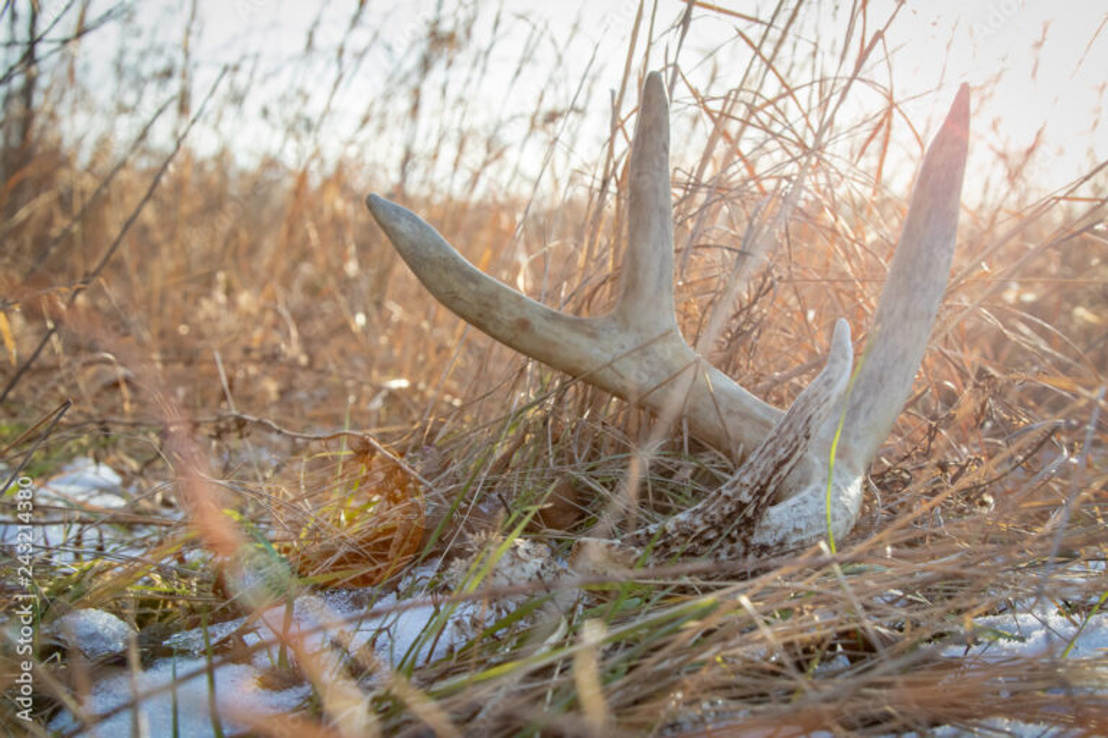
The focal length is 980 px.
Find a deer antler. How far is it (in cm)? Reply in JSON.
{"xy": [696, 384], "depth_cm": 56.8}
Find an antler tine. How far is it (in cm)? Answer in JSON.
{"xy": [619, 335], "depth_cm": 56.3}
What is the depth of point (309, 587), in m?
0.521
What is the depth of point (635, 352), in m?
0.562
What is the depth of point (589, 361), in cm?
55.1
